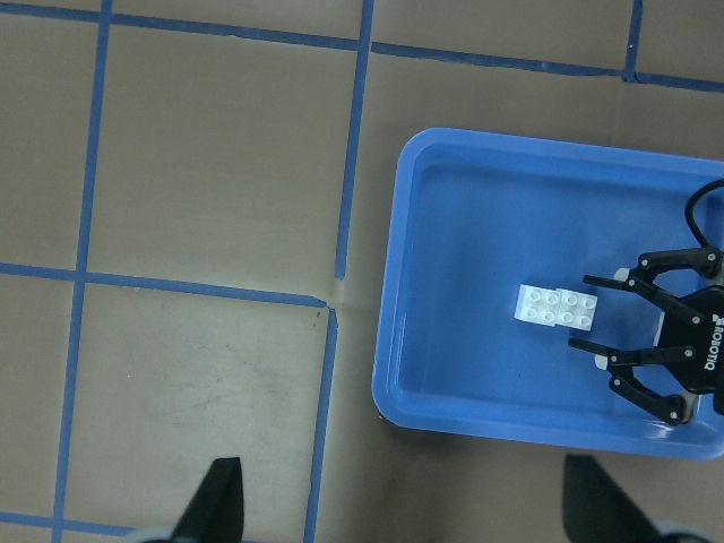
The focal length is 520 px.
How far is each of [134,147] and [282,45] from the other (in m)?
0.17

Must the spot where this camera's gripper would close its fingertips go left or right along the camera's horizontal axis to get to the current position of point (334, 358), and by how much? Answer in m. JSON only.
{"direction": "left", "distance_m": 0.041}

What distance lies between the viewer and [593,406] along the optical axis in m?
0.49

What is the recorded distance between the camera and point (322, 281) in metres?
0.49

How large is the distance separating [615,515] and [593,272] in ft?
1.34

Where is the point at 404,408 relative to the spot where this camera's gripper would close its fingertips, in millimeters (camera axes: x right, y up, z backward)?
(23, -63, -308)

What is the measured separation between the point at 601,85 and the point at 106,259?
48.6 cm

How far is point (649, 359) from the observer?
1.329 feet

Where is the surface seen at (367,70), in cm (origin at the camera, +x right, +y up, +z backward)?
(0.2, 18.7, -48.3)

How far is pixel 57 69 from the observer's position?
48.4 cm

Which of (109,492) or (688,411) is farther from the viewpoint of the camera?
(109,492)

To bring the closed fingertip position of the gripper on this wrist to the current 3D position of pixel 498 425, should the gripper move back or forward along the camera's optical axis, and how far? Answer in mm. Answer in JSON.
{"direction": "forward", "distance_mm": 303}

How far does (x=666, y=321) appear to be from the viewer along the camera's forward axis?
1.344 ft

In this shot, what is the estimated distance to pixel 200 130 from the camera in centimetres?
48.6

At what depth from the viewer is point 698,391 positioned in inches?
15.23

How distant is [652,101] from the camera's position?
48.3cm

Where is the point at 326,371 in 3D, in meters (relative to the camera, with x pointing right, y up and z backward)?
(-0.036, -0.092, -0.493)

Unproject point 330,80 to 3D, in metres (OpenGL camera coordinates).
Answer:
(-0.031, 0.178, -0.484)

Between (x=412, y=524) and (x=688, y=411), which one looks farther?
(x=412, y=524)

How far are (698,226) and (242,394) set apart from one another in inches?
17.82

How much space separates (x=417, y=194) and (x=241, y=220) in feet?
0.54

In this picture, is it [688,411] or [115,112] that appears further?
[115,112]

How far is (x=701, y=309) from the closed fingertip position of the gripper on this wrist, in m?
0.33

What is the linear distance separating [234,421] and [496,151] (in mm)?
343

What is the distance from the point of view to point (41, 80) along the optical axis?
484mm
